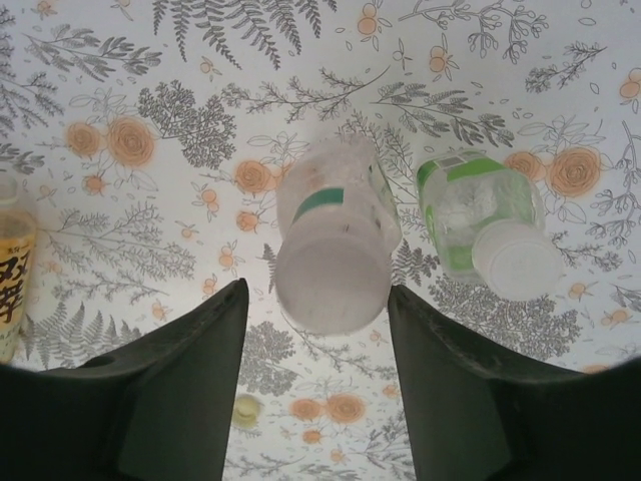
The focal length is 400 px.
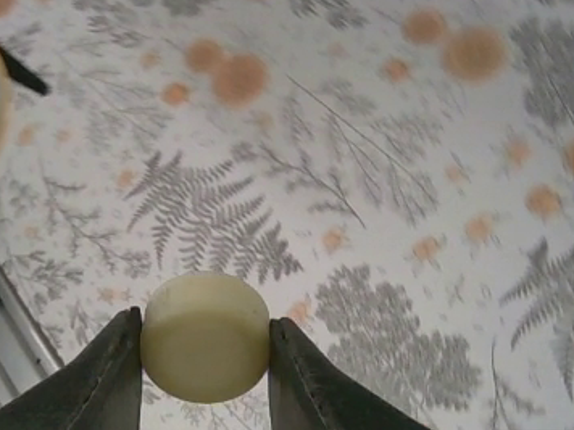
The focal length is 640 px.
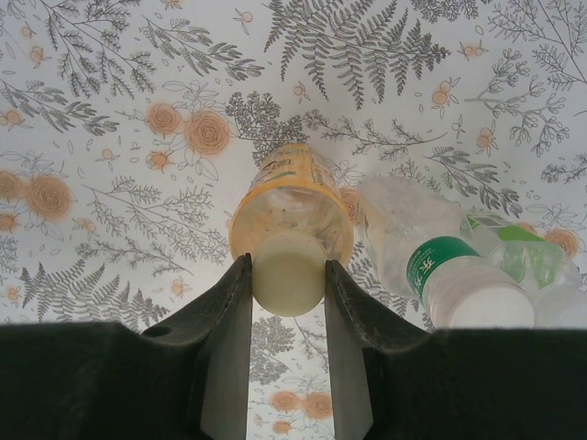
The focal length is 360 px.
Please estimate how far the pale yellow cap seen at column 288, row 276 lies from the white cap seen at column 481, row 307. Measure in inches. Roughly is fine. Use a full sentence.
In the real scene, the pale yellow cap seen at column 288, row 276 and the white cap seen at column 481, row 307 are separated by 3 inches, point to point.
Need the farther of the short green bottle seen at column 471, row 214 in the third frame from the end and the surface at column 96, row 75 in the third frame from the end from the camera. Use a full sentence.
Of the short green bottle seen at column 471, row 214 in the third frame from the end and the surface at column 96, row 75 in the third frame from the end, the one with the larger depth is the surface at column 96, row 75 in the third frame from the end.
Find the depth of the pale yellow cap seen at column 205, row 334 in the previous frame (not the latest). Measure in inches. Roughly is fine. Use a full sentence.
The range from the camera to the pale yellow cap seen at column 205, row 334 in the previous frame (not the latest) is 5 inches.
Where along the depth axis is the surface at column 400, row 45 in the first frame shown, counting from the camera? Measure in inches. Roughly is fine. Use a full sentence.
The depth of the surface at column 400, row 45 in the first frame shown is 11 inches.
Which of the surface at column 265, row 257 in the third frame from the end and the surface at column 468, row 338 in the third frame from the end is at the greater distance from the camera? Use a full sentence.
Comparing the surface at column 265, row 257 in the third frame from the end with the surface at column 468, row 338 in the third frame from the end, the object at greater depth is the surface at column 265, row 257 in the third frame from the end.
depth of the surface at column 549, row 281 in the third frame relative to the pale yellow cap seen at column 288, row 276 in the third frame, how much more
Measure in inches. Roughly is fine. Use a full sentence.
The additional distance from the camera to the surface at column 549, row 281 in the third frame, beyond the pale yellow cap seen at column 288, row 276 in the third frame, is 3 inches.
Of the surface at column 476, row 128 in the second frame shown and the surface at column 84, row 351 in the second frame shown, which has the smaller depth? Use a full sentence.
Depth-wise, of the surface at column 476, row 128 in the second frame shown and the surface at column 84, row 351 in the second frame shown, the nearer is the surface at column 84, row 351 in the second frame shown.
